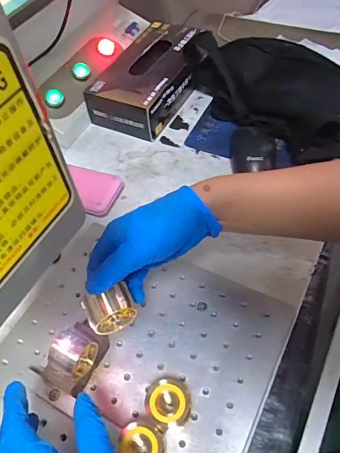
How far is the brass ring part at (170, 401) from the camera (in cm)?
36.4
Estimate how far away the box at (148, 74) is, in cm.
65.9
